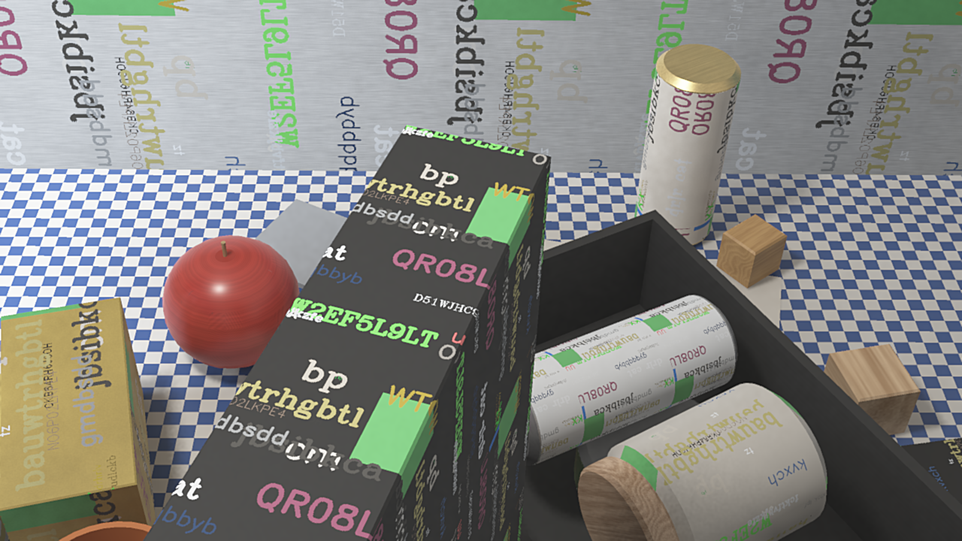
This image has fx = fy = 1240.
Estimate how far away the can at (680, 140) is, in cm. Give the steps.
Physical size: about 5.1 cm
Edges: (646, 134), (725, 150)
Apparent size = sqrt((725 - 646)^2 + (150 - 134)^2) = 81 px
Distance from the camera = focal length * physical size / apparent size = 1240 * 5.1 / 81 = 78.1 cm
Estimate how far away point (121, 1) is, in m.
1.05
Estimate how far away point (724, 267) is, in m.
0.82
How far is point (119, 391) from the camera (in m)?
0.63
